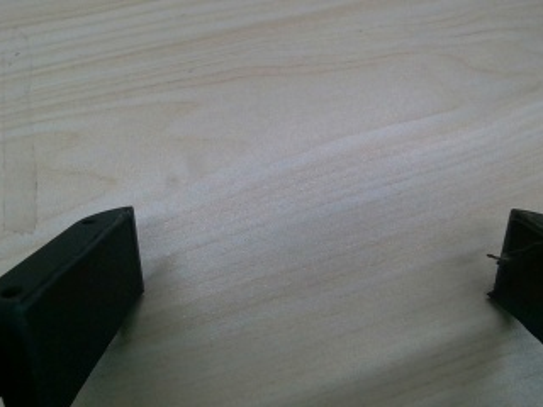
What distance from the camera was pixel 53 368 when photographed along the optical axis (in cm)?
6.2

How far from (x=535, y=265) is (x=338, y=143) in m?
0.070

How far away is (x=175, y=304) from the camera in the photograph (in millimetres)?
106

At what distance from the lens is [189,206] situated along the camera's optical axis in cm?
11.7

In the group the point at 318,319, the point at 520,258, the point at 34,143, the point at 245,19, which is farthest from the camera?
the point at 245,19

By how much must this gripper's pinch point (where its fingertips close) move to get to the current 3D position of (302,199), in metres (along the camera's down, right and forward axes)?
(-0.009, -0.004, 0.003)

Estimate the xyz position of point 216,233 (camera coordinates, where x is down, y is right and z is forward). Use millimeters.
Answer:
(9, -17, 113)

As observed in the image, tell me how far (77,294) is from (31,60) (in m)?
0.121

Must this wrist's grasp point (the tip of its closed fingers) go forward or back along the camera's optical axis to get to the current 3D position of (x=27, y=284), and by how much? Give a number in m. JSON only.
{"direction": "back", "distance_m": 0.053}

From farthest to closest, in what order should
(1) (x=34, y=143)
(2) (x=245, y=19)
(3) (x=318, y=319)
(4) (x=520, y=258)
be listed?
(2) (x=245, y=19)
(1) (x=34, y=143)
(3) (x=318, y=319)
(4) (x=520, y=258)

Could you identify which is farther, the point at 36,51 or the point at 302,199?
the point at 36,51

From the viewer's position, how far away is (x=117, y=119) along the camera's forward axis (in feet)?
0.432

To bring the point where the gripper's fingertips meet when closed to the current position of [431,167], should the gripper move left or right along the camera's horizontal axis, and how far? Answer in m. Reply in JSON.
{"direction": "right", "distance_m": 0.039}

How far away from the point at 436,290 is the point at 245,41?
0.114 metres

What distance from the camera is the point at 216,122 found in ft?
0.424

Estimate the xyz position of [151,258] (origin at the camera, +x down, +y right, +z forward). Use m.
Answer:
(0.016, -0.036, 0.111)

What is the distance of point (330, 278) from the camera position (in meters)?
0.106

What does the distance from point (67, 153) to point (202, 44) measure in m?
0.065

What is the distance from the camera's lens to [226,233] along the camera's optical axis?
113mm

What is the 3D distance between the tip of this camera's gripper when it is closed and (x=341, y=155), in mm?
27

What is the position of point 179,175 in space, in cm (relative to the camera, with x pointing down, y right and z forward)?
(-0.9, -3.0, 12.1)

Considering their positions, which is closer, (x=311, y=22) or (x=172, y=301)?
(x=172, y=301)

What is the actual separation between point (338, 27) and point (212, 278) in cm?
10.9

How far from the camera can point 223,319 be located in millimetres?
103

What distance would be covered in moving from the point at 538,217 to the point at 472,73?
0.273 feet

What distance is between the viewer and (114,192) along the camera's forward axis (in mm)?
120
